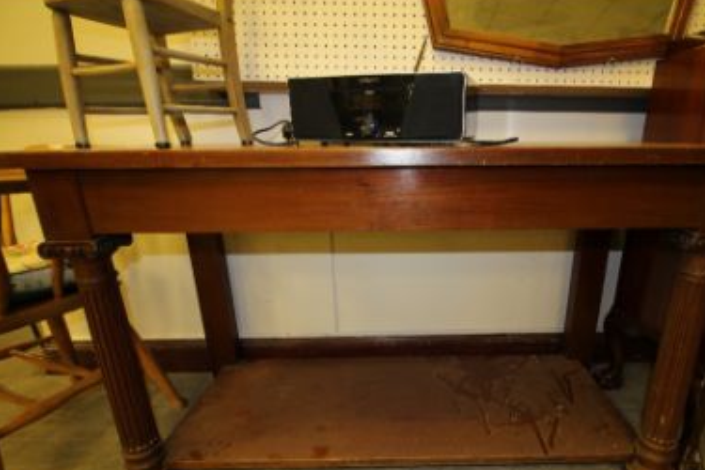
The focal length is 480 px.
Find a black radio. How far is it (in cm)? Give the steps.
Position in the image: (380, 108)
Edges: (292, 109), (465, 108)
Size in the image = √((465 − 292)² + (109 − 108)²) = 173 px
True size ≈ 35.6 cm
Distance from the camera = focal length × true size / size in the image = 480 × 35.6 / 173 = 98.8 cm
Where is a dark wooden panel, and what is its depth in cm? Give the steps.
Position in the image: (391, 200)
Edges: (87, 200), (702, 194)
Size in the image = √((702 − 87)² + (200 − 194)²) = 615 px
True size ≈ 111.4 cm
Distance from the camera = focal length × true size / size in the image = 480 × 111.4 / 615 = 86.9 cm
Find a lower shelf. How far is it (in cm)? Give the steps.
Position in the image: (401, 412)
Edges: (179, 423), (615, 408)
Size in the image = √((615 − 179)² + (423 − 408)²) = 436 px
True size ≈ 111.2 cm
Distance from the camera = focal length × true size / size in the image = 480 × 111.2 / 436 = 122.4 cm
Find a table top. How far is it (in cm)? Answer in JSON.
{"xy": [376, 155], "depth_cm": 80.0}
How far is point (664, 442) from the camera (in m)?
1.046
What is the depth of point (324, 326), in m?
1.546
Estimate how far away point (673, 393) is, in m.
1.009
